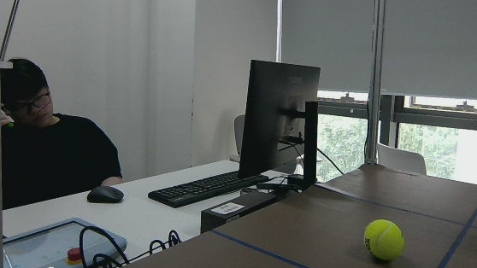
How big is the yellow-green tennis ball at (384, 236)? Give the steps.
Real span ~ 6.7 cm
Edges: (384, 219), (384, 259)
Span in the image = 259 - 219 = 40 px
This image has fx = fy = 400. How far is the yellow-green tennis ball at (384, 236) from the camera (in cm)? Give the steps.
Depth = focal length * real span / span in the image = 400 * 6.7 / 40 = 67.0 cm
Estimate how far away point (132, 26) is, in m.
2.558
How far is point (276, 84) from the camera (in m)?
1.148
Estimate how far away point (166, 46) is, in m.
2.524
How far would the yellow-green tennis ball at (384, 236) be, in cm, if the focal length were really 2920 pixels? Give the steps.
Depth = focal length * real span / span in the image = 2920 * 6.7 / 40 = 489.1 cm
